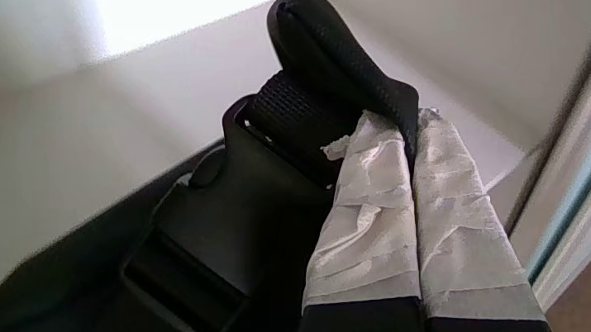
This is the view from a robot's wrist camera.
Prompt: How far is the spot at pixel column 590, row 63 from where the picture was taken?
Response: About 22.0 inches

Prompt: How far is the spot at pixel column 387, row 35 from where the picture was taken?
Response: About 33.1 inches

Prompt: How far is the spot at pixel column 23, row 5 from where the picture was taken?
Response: About 23.5 inches

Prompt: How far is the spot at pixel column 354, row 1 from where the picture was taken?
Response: About 33.8 inches

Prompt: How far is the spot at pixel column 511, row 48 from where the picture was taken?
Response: About 25.3 inches

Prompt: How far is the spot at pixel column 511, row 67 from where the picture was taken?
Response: About 25.9 inches

